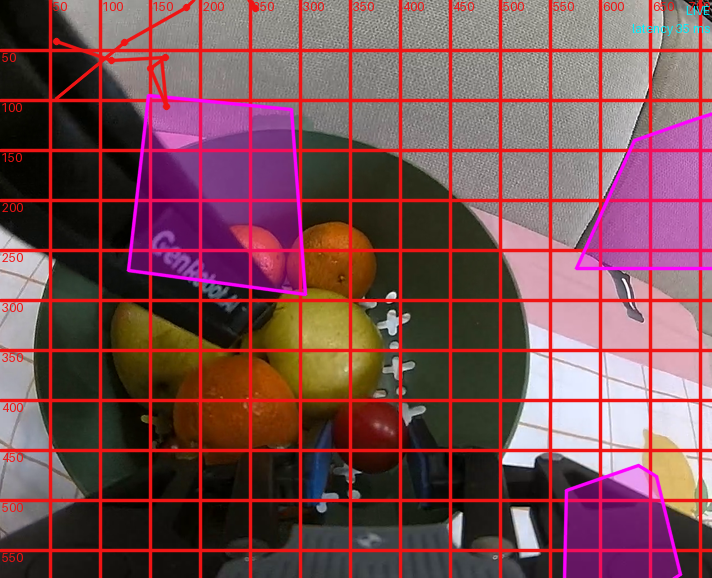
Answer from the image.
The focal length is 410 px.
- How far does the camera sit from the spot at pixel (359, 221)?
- roughly 8.5 inches
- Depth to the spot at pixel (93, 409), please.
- roughly 5.2 inches
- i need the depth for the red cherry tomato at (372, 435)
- roughly 4.7 inches
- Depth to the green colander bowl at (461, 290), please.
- roughly 7.0 inches
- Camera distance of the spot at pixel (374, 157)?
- roughly 7.6 inches
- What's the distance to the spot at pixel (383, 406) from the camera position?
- roughly 5.2 inches
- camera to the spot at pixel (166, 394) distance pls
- roughly 5.7 inches
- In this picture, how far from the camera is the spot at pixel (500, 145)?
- roughly 11.6 inches
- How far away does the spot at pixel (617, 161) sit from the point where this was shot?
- roughly 11.1 inches
